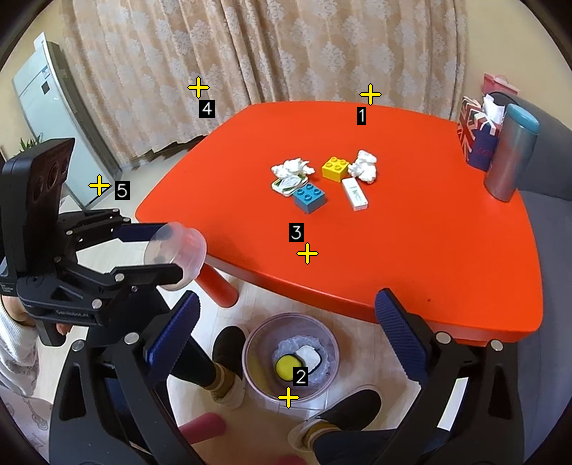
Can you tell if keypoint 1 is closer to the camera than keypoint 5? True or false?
True
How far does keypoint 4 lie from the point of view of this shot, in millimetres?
1059mm
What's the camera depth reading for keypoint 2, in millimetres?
435mm
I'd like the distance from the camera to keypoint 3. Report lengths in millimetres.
252mm
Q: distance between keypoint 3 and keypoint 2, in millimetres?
429mm
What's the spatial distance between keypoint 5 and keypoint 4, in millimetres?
1364mm
